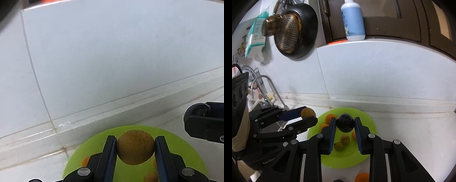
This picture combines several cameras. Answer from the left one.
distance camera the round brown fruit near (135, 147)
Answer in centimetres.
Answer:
I'd say 10.3 cm.
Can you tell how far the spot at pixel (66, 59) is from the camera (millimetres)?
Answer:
The camera is 238 mm from the spot at pixel (66, 59).
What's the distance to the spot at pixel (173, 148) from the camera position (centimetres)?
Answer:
The camera is 25.4 cm from the spot at pixel (173, 148).
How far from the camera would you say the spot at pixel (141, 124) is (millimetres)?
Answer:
335 mm.
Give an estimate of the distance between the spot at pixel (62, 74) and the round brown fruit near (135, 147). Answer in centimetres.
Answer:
Just about 18.0 cm.
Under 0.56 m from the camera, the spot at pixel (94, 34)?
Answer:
Yep.
